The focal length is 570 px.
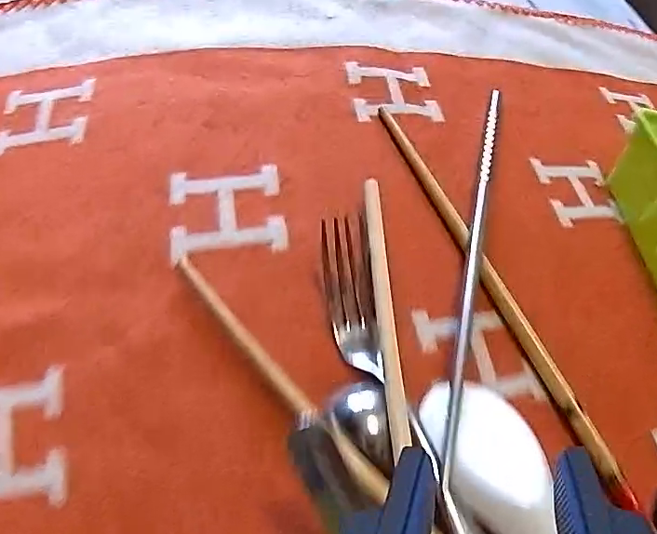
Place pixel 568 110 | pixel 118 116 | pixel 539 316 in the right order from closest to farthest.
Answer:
pixel 539 316, pixel 118 116, pixel 568 110

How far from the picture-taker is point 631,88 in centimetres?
34.9

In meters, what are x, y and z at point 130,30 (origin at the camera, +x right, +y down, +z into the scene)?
(-0.115, -0.128, 0.284)

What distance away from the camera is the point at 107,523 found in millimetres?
153

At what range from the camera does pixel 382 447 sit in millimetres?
172

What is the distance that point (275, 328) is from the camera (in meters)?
0.200

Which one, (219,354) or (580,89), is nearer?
(219,354)

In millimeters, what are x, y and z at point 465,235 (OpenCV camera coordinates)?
(57, -13, 234)

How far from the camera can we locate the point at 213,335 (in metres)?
0.194

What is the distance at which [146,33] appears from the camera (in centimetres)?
28.3

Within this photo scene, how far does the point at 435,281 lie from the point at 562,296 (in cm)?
5.8

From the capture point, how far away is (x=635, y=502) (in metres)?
0.175

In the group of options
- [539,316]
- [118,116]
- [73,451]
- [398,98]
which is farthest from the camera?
[398,98]

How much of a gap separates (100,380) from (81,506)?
0.136 ft

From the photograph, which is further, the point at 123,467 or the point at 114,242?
the point at 114,242

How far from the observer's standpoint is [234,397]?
183 mm

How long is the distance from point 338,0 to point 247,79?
101 mm

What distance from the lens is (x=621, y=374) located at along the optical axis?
21.1cm

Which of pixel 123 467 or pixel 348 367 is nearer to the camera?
pixel 123 467

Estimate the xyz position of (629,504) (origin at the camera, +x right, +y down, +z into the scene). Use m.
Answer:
(0.107, 0.087, 0.175)

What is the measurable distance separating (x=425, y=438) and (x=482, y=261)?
0.275 feet

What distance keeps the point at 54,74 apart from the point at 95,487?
20.0cm

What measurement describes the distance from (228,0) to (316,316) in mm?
212
